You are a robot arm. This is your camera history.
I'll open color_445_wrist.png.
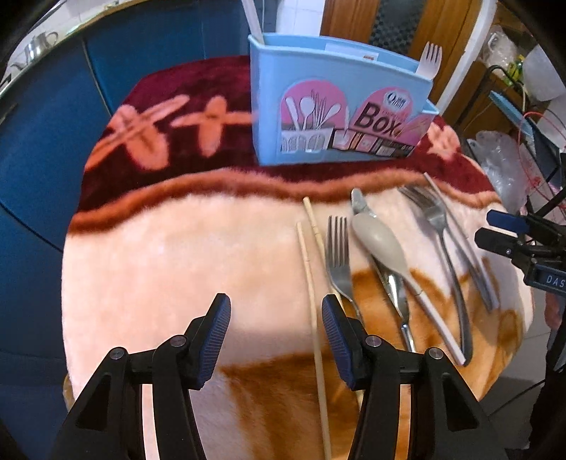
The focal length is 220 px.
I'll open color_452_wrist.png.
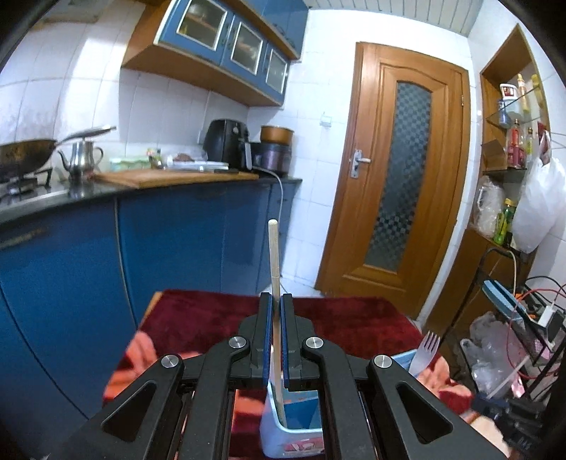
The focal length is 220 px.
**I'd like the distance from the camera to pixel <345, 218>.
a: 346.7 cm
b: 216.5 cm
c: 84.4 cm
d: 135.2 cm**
d

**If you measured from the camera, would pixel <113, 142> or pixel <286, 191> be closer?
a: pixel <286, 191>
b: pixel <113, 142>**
b

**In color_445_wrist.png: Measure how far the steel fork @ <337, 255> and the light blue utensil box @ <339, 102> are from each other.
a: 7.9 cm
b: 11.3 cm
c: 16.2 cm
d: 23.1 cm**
b

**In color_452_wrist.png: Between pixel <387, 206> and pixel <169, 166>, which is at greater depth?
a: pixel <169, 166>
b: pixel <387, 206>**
b

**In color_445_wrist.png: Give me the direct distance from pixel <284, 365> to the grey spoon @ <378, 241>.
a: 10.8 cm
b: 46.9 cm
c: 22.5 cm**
a

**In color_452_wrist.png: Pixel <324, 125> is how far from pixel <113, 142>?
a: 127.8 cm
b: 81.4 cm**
a

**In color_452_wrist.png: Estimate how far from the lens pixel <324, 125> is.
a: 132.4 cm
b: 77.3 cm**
a

